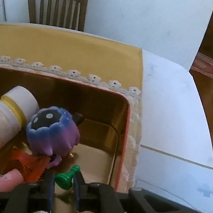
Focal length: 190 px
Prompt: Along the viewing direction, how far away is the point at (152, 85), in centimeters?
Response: Looks like 34.1 centimeters.

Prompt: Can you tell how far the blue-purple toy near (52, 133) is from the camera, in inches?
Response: The depth is 6.3 inches.

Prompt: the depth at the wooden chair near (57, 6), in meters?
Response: Close to 0.986 meters.

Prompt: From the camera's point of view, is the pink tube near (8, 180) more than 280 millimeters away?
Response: no

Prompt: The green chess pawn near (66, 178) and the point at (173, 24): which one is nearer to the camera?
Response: That's the green chess pawn near (66, 178).

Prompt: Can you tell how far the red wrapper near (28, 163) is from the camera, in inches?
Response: 6.2 inches, roughly.

